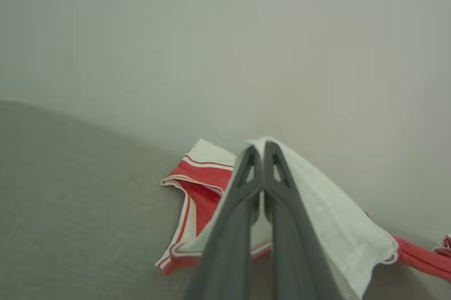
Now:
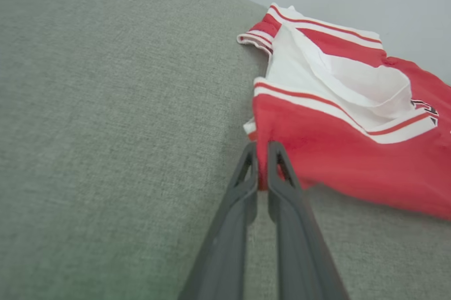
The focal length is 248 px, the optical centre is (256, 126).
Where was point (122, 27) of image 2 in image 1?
[7, 253]
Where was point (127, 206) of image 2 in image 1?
out of view
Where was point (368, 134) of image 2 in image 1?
out of view
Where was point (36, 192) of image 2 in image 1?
out of view
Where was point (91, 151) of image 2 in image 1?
out of view
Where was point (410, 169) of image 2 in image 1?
out of view
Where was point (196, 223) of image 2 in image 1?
out of view
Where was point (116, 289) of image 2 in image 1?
out of view
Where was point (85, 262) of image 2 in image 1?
out of view
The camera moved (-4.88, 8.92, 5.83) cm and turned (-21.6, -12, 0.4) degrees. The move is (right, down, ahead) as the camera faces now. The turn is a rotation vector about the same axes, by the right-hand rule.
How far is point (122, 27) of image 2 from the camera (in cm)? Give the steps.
Match in image 1: (7, 253)
Lens distortion: too large to triangulate
Depth ≈ 17.3 cm
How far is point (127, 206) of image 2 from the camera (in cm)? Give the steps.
Match in image 1: out of view, so can't triangulate
Depth ≈ 10.2 cm
